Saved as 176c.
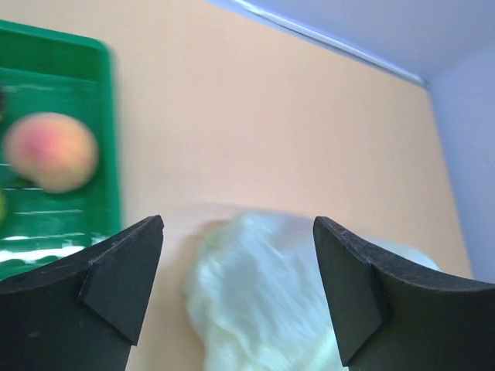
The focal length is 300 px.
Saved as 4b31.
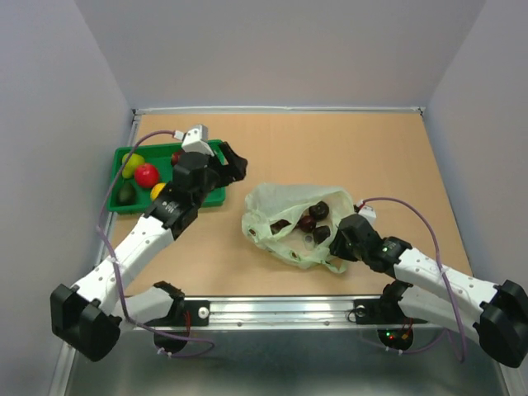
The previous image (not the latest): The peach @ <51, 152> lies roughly 0.219 meters from the fingertips.
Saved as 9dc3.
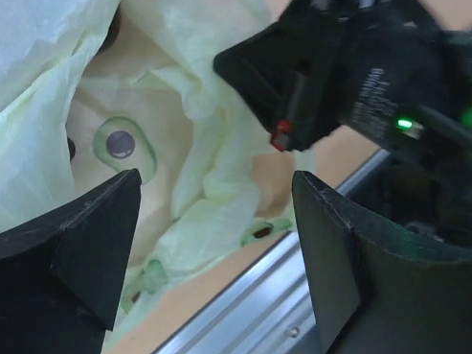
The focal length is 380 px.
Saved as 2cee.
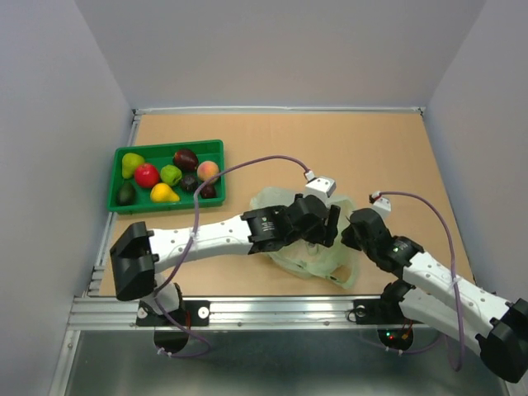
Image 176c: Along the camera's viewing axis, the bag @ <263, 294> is 0.289 meters out.
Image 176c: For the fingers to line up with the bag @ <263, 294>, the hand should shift 0.019 meters to the right.
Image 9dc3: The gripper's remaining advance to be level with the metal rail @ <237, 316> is 0.005 meters.
